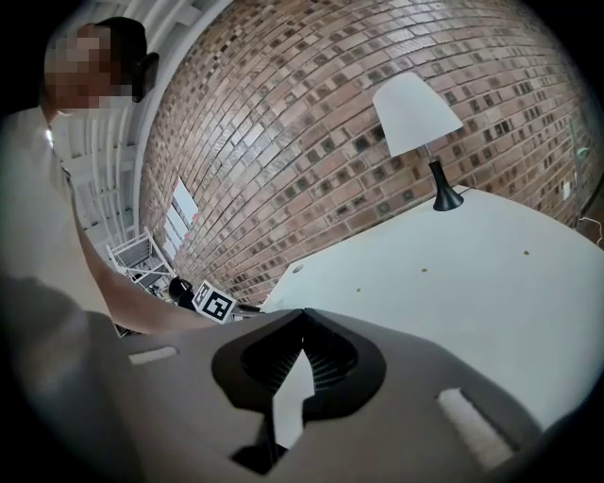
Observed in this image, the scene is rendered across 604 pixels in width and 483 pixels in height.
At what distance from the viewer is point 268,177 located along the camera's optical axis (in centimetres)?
58.3

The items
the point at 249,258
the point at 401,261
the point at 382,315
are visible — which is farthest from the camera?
the point at 249,258

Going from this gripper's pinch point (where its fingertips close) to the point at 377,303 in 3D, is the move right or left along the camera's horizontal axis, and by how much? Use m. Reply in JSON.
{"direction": "right", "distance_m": 0.142}

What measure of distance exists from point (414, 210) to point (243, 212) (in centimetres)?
76.3

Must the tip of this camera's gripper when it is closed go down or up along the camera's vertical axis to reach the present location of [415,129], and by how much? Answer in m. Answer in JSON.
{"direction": "up", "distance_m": 0.295}

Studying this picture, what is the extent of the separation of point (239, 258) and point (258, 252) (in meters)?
0.189

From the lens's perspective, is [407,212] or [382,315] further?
[407,212]

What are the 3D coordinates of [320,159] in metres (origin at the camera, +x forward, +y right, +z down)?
(0.487, 0.064, -0.297)

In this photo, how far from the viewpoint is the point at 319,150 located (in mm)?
473

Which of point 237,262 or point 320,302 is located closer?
point 320,302

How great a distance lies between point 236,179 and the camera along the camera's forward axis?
638 millimetres

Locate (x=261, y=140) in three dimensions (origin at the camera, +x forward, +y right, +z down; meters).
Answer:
(0.517, -0.174, -0.420)

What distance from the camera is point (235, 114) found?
0.492m

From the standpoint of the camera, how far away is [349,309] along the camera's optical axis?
0.259m

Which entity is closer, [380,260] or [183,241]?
[380,260]

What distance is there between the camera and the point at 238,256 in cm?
87.4

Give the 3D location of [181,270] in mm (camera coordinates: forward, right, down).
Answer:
(1402, -1480, 375)

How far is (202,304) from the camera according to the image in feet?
0.815

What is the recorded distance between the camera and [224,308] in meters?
0.273

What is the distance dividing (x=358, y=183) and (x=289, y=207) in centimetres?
29.9

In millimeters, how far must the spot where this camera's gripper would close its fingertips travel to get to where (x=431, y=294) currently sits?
220

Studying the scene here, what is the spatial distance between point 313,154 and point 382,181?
0.271m

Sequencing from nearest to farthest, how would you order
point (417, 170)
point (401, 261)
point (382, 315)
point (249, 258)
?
point (382, 315) → point (401, 261) → point (417, 170) → point (249, 258)

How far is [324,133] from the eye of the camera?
1.443ft

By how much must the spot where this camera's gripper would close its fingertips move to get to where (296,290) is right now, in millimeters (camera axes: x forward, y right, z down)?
(353, -15, 116)

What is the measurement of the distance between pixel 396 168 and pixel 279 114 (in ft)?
1.592

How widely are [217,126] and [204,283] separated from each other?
2.444ft
